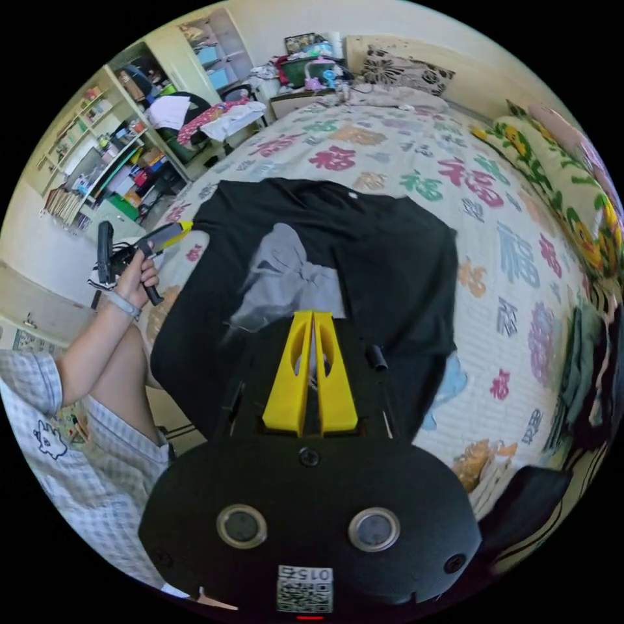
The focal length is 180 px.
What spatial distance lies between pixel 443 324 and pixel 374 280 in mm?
139

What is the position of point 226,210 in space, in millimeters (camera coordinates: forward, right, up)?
(422, -244, 297)

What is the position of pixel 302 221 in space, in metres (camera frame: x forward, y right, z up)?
(0.357, -0.025, 0.203)

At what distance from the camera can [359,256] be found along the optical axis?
0.311m

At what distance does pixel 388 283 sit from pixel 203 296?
14.89 inches

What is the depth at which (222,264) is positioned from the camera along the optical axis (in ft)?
1.222

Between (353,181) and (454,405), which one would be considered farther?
(353,181)

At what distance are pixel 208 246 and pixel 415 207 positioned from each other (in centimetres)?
49.4

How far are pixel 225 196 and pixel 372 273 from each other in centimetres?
47.4

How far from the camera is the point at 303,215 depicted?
363 millimetres

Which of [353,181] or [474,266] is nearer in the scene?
[474,266]

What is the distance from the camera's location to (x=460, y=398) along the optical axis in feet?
0.729

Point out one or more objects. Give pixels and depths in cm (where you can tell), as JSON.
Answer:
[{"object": "black t-shirt", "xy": [382, 260], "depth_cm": 30.1}, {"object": "patterned bedspread", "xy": [494, 214]}]

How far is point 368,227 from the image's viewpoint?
0.323 meters

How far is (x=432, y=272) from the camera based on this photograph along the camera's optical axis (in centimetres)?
27.7

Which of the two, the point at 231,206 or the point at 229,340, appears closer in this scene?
the point at 229,340

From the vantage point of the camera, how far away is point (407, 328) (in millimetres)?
264

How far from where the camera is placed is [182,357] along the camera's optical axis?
339mm
